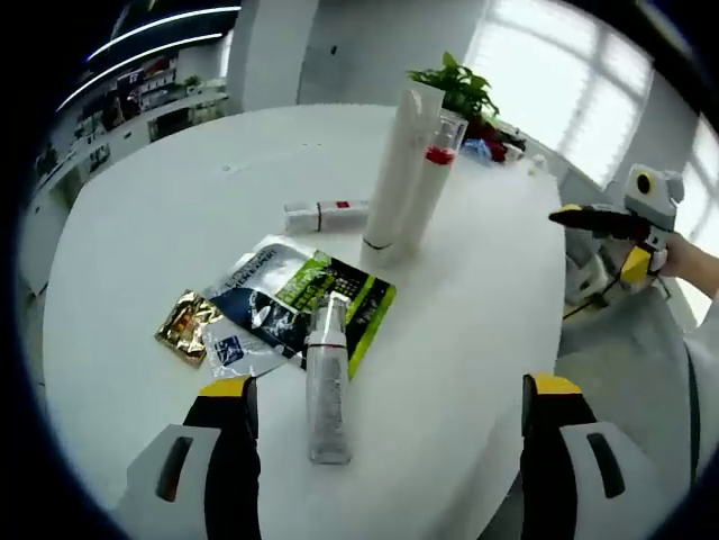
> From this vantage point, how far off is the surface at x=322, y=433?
It's roughly 11.8 centimetres from the lens.
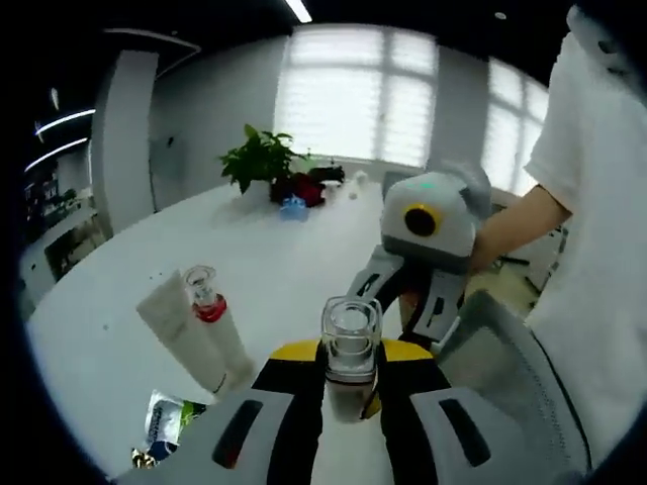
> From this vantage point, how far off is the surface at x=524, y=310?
It's roughly 141.7 centimetres from the lens.
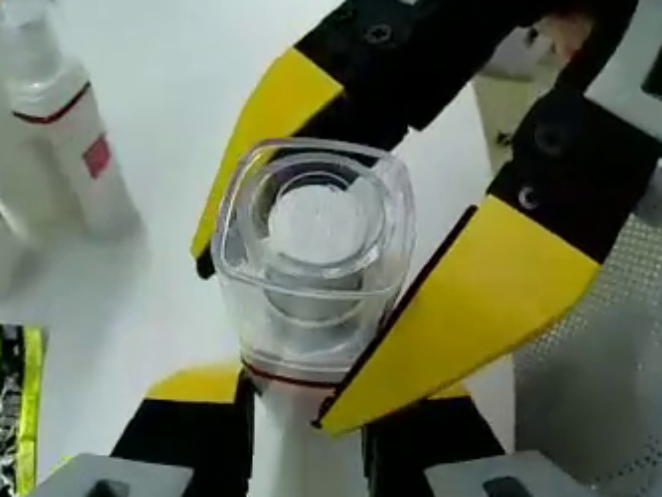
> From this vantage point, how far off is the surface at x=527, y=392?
It's roughly 16.8 centimetres from the lens.
